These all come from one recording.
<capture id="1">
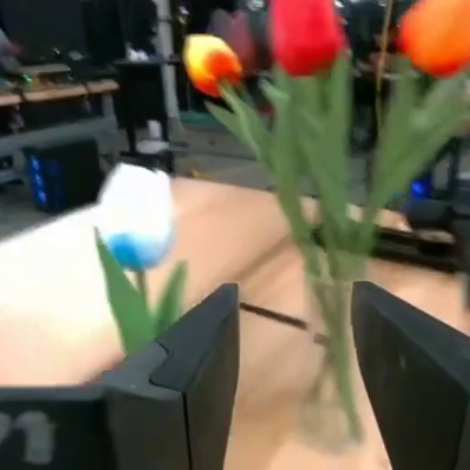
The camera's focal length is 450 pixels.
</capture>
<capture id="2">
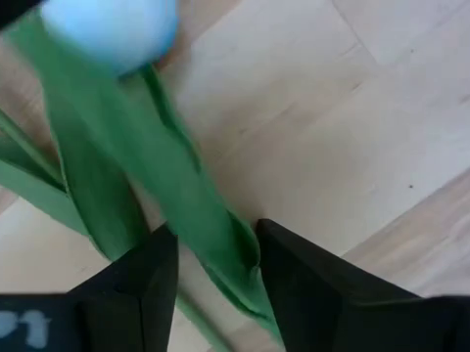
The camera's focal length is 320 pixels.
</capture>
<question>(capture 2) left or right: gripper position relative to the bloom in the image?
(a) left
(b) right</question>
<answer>b</answer>
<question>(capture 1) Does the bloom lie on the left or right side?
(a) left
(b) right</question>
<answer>b</answer>
